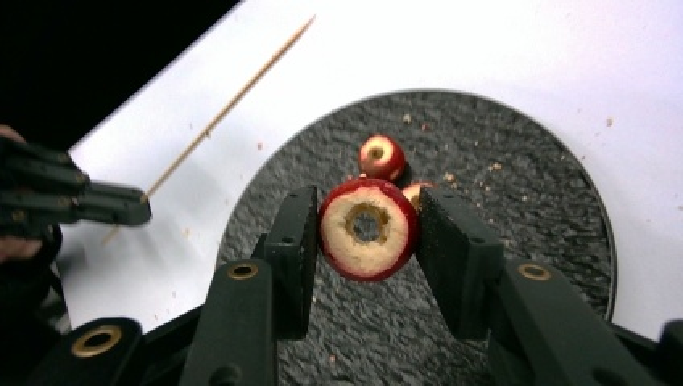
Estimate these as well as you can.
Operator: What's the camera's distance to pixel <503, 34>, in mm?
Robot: 260 mm
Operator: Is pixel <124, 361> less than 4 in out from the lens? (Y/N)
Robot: Y
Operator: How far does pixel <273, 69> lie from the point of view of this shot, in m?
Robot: 0.360 m
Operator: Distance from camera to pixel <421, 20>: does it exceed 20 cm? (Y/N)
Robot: Y
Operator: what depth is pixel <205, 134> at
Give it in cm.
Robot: 34.5 cm
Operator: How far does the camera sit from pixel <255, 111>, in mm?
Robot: 333 mm
